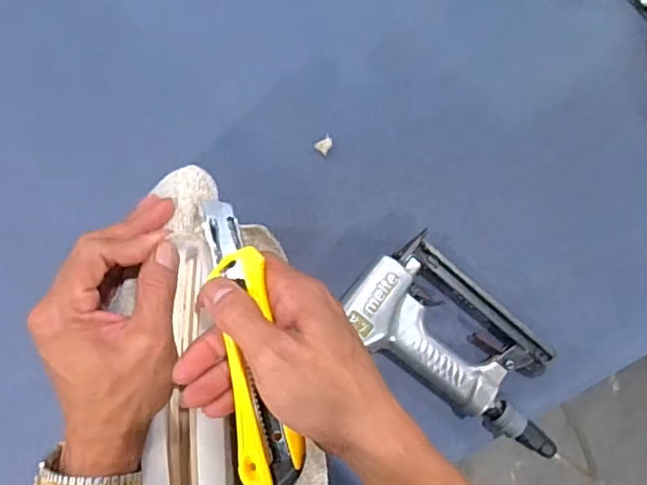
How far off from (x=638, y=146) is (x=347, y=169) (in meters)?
0.298

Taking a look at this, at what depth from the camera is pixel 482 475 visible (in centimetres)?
125.5

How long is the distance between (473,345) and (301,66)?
1.036 ft

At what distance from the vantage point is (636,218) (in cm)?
54.8

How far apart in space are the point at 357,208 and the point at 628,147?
0.934 ft

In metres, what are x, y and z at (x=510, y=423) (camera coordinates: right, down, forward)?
(0.179, 0.173, 0.509)

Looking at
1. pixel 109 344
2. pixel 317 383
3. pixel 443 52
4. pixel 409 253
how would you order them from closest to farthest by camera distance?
pixel 317 383 → pixel 109 344 → pixel 409 253 → pixel 443 52

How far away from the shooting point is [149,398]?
1.044ft

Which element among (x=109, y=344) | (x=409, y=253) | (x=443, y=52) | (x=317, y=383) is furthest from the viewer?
(x=443, y=52)

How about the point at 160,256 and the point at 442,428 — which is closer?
the point at 160,256

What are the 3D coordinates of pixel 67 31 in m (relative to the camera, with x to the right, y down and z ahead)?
(-0.237, -0.196, 0.559)

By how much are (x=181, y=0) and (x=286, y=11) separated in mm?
99

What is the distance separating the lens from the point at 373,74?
560mm

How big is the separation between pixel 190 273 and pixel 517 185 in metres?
0.349

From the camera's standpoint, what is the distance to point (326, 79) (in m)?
0.555

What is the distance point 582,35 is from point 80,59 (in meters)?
0.495

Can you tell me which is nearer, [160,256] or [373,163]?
[160,256]

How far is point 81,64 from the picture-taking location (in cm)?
55.9

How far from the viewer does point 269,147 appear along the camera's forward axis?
0.547 meters

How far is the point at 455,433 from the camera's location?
0.533 m

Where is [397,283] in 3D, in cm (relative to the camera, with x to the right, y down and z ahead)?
(6.8, 3.7, 49.9)

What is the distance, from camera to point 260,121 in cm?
54.8
